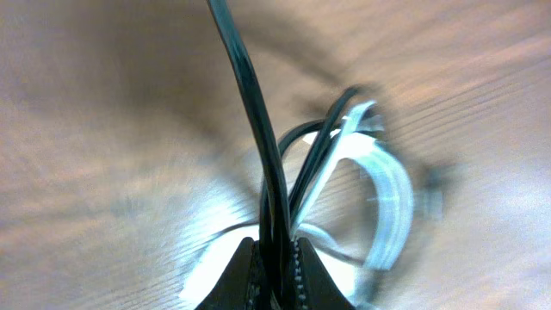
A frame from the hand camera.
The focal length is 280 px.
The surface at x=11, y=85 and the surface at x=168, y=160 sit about 0.082 m from each other.
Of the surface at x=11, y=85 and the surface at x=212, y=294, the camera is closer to the surface at x=212, y=294.
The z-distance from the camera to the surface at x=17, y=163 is 0.142 m.
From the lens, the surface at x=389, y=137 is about 0.189 m away.
